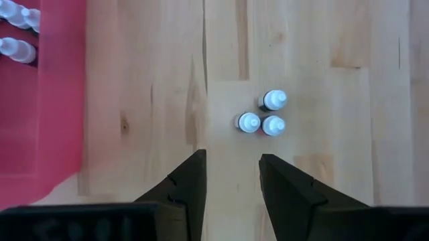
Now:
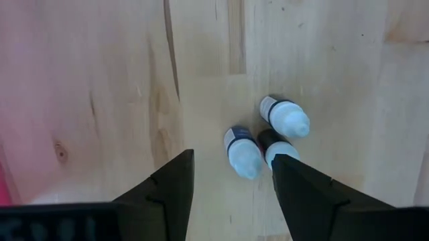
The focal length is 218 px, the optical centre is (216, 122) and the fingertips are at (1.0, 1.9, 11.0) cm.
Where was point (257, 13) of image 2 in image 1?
[255, 47]
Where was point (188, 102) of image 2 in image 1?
[212, 95]
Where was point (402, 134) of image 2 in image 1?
[353, 126]
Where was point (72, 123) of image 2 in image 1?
[136, 106]
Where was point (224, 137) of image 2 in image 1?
[235, 120]
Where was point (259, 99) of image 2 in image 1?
[257, 96]
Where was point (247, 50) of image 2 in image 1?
[249, 67]
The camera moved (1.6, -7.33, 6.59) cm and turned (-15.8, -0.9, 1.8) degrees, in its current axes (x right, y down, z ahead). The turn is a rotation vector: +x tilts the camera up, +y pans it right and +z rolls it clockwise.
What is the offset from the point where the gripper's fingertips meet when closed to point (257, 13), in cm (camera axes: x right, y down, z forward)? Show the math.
In image 1: (255, 47)
Lens distortion: small
Corrected for the turn = (255, 47) rotated by (15.8, 0.9, -1.8) degrees = (261, -31)
Parallax in y = -31 - 13 = -44 px
Pixels from centre = -31 - 122 = -153 px
Depth = (focal length * move down - pixels from centre * move ahead) / parallax = (218 * (-7.33) - (-153) * 6.59) / (-44) = (-1597.94 - (-1008.27)) / (-44) = -589.67 / (-44) = 13.4 cm
Right of the camera = (x - centre x) * depth / focal length = (257 - 216) * 13.4 / 218 = 2.5 cm
Down from the camera = (y - centre y) * depth / focal length = (13 - 122) * 13.4 / 218 = -6.7 cm
Offset = (right, down, depth) - fingertips = (2.5, -6.7, 13.4) - (1.0, 1.9, 11.0) = (1.5, -8.6, 2.4) cm
Between the fingers? no
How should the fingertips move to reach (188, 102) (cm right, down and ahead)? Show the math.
In image 1: (212, 95)
Lens distortion: small
Corrected for the turn = (212, 95) rotated by (15.8, 0.9, -1.8) degrees = (213, 30)
Parallax in y = 30 - 102 = -72 px
Pixels from centre = 30 - 122 = -92 px
Depth = (focal length * move down - pixels from centre * move ahead) / parallax = (218 * (-7.33) - (-92) * 6.59) / (-72) = (-1597.94 - (-606.28)) / (-72) = -991.66 / (-72) = 13.8 cm
Right of the camera = (x - centre x) * depth / focal length = (188 - 216) * 13.8 / 218 = -1.8 cm
Down from the camera = (y - centre y) * depth / focal length = (102 - 122) * 13.8 / 218 = -1.3 cm
Offset = (right, down, depth) - fingertips = (-1.8, -1.3, 13.8) - (1.0, 1.9, 11.0) = (-2.8, -3.2, 2.8) cm
Between the fingers? no
